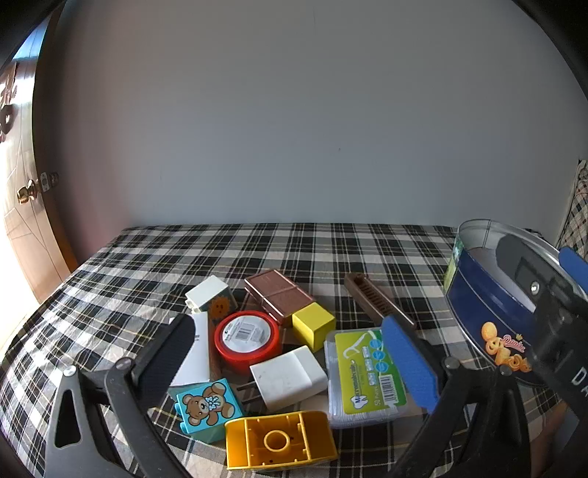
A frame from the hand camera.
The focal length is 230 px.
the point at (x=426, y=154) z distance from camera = 319 mm
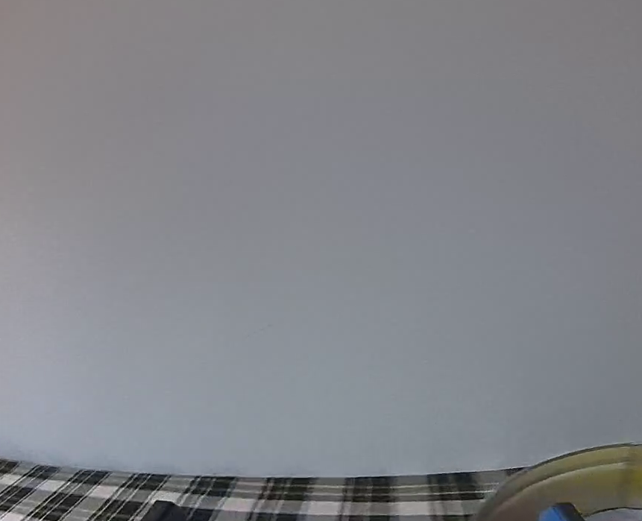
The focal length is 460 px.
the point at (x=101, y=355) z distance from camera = 396 mm
